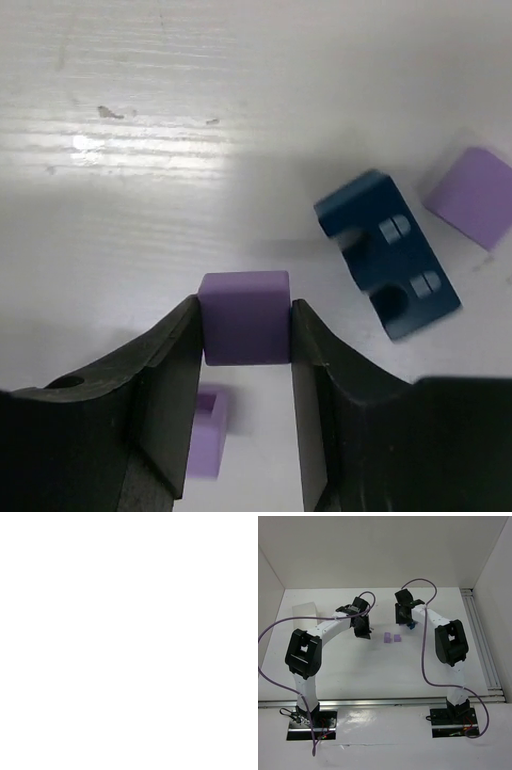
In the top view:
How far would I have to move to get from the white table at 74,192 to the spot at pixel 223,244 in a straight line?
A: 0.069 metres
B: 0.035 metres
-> A
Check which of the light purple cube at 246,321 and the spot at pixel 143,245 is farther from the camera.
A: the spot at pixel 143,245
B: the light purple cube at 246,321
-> A
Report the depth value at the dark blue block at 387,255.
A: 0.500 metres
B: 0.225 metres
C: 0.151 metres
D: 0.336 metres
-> C
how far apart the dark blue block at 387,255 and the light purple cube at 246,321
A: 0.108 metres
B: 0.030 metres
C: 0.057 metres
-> C
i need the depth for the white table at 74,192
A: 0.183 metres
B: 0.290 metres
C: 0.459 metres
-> A
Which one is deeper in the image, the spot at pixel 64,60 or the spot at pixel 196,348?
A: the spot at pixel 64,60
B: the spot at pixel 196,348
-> A
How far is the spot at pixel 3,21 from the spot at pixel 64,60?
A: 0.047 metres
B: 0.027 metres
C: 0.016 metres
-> B
